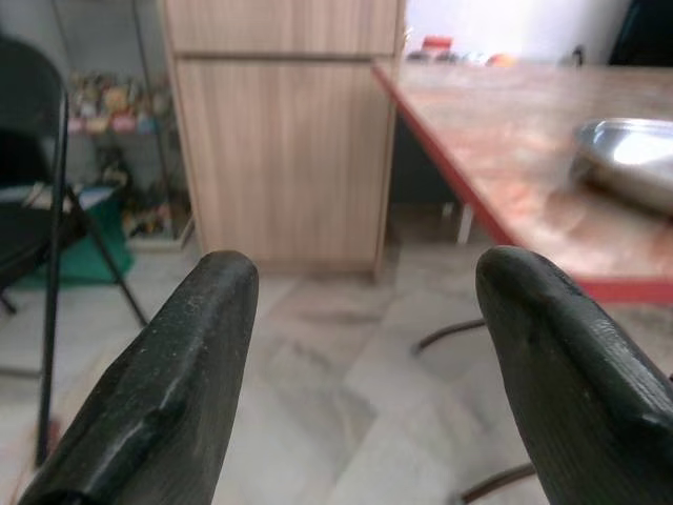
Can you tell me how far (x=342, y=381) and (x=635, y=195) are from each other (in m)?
0.89

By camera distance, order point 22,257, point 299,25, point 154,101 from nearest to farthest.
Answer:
1. point 22,257
2. point 299,25
3. point 154,101

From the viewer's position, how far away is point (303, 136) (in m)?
1.15

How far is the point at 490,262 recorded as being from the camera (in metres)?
0.10

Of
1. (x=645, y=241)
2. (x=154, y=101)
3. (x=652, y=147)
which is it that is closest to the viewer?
(x=645, y=241)

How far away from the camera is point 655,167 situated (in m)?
0.35

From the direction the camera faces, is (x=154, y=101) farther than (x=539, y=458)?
Yes

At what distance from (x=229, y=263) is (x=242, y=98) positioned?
3.578 feet

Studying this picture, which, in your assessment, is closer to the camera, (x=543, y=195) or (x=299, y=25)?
(x=543, y=195)

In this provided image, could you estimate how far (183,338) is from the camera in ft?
0.21

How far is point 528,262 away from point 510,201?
0.773ft

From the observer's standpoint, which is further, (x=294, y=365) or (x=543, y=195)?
(x=294, y=365)

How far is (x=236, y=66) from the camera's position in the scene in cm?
103.9

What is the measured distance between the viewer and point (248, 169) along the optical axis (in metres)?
1.19

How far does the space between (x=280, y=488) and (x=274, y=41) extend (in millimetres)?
992

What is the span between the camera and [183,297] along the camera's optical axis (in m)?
0.08

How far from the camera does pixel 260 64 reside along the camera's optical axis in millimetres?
1039

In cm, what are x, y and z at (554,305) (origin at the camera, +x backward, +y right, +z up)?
(-7.4, 3.7, -0.9)

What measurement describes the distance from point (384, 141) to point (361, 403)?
2.248 feet

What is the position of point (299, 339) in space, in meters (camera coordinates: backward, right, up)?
(-1.201, -0.117, -0.240)

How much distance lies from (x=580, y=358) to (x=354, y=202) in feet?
4.00

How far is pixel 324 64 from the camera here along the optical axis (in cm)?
104.7

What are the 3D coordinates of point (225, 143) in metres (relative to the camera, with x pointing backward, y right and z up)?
(-1.148, -0.311, 0.297)
